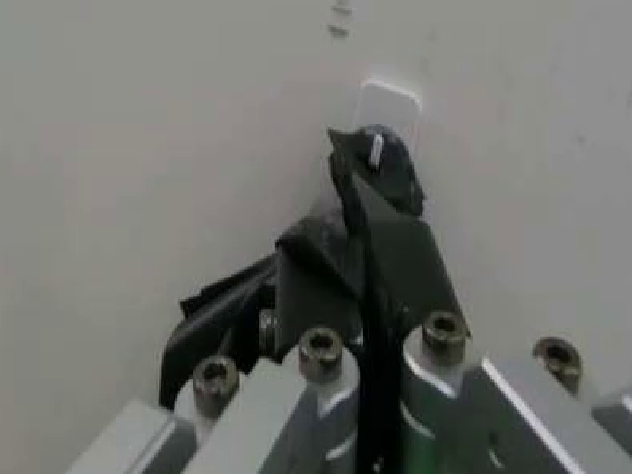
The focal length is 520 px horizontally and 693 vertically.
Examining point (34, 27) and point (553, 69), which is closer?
point (553, 69)

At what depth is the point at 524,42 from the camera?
1.268 feet

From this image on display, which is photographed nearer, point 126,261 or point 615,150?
point 615,150

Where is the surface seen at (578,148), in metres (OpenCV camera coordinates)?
(0.195, -0.050, 0.393)

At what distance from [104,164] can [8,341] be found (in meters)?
0.204

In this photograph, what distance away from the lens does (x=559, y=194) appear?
402 millimetres

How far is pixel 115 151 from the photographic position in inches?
18.93

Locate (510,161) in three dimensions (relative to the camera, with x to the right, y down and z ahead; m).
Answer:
(0.149, -0.044, 0.405)

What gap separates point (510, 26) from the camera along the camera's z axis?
387mm

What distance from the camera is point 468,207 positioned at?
1.374 ft

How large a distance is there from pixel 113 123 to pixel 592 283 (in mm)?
422

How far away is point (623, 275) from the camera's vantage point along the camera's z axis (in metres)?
0.402

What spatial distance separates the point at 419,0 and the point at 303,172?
0.140 meters

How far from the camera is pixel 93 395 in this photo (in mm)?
540

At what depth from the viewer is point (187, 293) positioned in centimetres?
49.2

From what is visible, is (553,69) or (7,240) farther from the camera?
(7,240)

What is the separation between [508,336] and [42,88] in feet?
1.499

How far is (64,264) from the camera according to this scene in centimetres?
51.8

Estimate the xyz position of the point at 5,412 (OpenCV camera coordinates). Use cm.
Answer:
(-35.2, 14.9, 57.4)

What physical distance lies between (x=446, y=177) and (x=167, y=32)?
25.7 centimetres

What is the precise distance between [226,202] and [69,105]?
17.3cm
